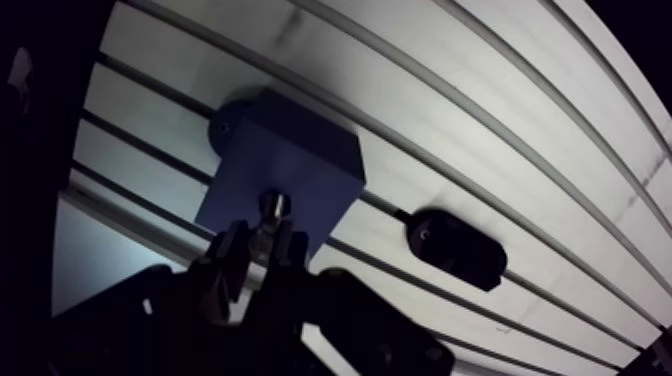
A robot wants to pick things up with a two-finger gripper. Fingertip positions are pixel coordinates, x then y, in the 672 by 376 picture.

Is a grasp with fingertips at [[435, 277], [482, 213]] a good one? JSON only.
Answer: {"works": true}

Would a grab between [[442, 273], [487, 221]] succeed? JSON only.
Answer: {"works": true}

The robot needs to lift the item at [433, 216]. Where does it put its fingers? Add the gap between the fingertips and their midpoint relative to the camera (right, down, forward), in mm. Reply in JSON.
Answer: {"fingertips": [[443, 280], [482, 212]], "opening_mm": 74, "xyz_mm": [109, 42, 305]}

